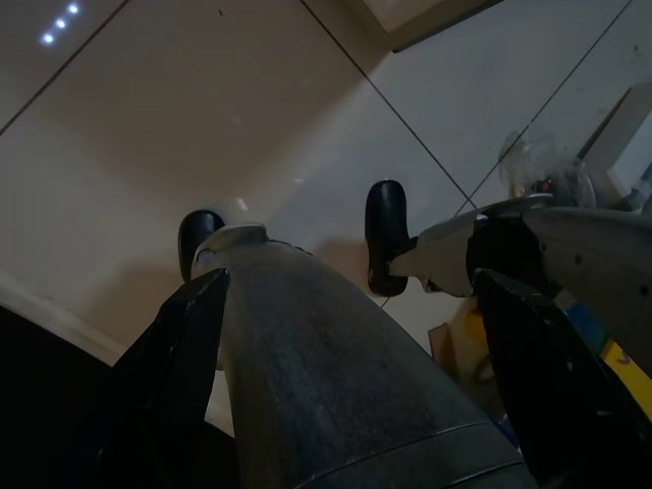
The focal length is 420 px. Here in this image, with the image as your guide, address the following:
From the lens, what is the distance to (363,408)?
0.365 feet

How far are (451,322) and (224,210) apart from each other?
1.576 feet

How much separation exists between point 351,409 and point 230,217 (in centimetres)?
53.4

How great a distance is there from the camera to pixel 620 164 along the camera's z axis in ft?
2.411

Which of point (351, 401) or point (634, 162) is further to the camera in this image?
point (634, 162)

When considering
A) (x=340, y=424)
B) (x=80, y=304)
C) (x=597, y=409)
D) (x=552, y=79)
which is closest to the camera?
(x=597, y=409)

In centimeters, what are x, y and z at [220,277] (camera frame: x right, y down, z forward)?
(-2.9, 0.9, 10.9)

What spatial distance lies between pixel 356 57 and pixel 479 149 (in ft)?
0.887

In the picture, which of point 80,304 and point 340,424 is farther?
point 80,304

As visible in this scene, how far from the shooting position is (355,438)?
104 mm

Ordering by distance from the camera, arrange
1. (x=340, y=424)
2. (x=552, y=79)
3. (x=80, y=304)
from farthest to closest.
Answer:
(x=552, y=79) > (x=80, y=304) > (x=340, y=424)

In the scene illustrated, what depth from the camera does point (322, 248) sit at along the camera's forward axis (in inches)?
26.59

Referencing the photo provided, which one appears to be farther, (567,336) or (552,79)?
(552,79)

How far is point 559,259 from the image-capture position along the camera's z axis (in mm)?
293

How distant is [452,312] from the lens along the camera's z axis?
797 mm

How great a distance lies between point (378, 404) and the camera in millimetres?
112

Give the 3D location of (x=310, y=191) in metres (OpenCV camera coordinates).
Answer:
(-0.031, -0.080, 0.648)

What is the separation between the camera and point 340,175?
2.166 ft

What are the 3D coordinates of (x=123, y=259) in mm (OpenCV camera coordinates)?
(-288, 24, 575)

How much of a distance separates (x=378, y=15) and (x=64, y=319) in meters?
0.610

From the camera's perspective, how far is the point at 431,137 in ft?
2.278

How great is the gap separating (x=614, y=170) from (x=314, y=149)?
0.545 m

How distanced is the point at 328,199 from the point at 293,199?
0.057m
